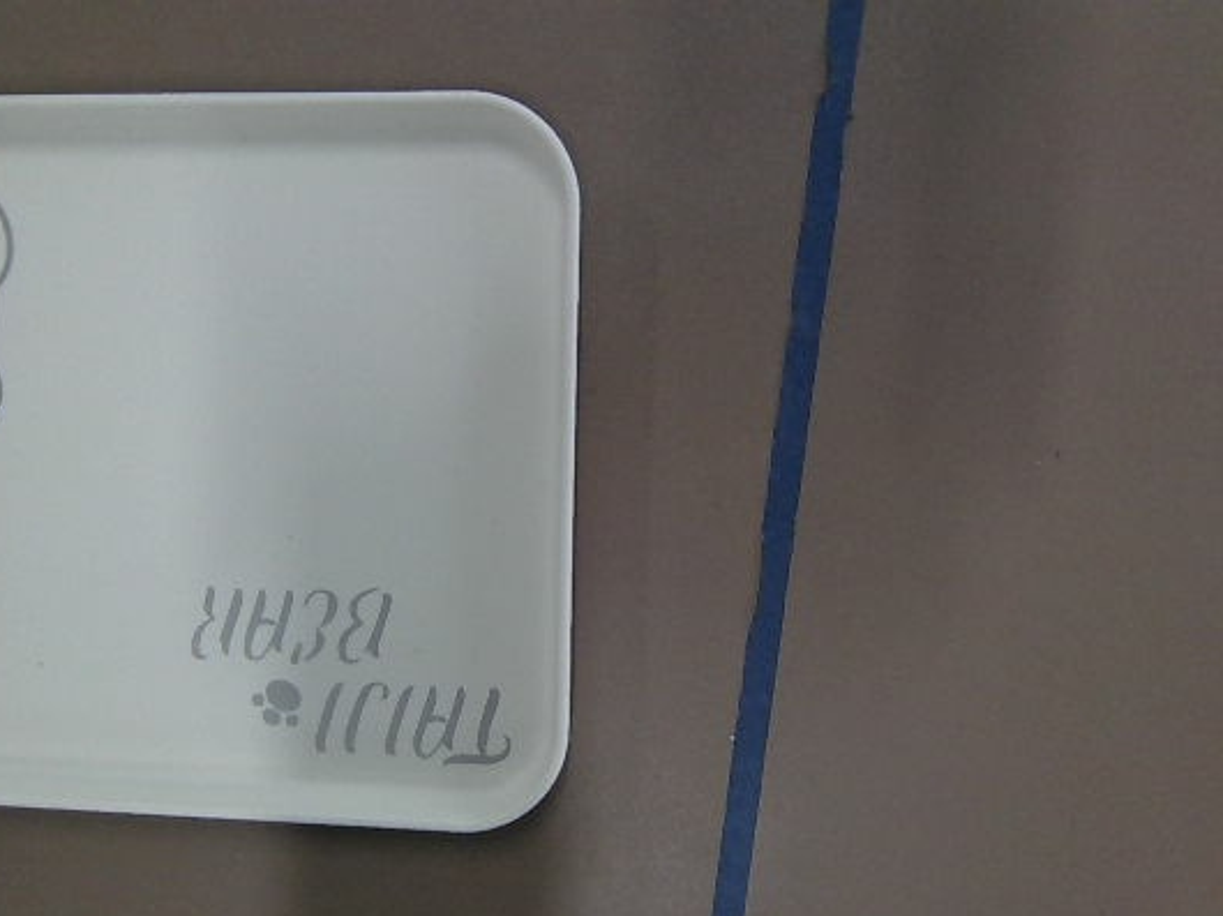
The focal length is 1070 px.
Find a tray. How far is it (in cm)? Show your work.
Position in the image: (220, 363)
Opposite edges: (219, 95), (219, 815)
Size in pixels = 815 - 95 = 720 px
Actual size ≈ 22.8 cm
Depth = focal length × actual size / size in pixels = 1070 × 22.8 / 720 = 33.9 cm
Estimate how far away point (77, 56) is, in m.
0.335
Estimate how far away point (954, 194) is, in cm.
31.8
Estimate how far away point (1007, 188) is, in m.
0.317
